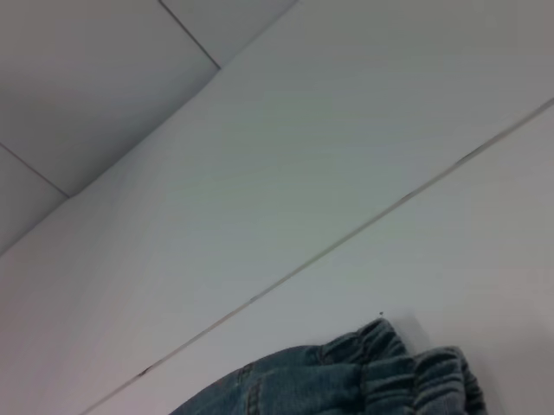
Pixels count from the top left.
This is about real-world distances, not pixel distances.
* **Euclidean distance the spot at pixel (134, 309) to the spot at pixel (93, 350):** 57 mm
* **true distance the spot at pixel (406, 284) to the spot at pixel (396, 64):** 270 mm
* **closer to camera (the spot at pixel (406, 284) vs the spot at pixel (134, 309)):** the spot at pixel (406, 284)
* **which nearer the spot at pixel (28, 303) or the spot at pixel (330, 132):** the spot at pixel (330, 132)
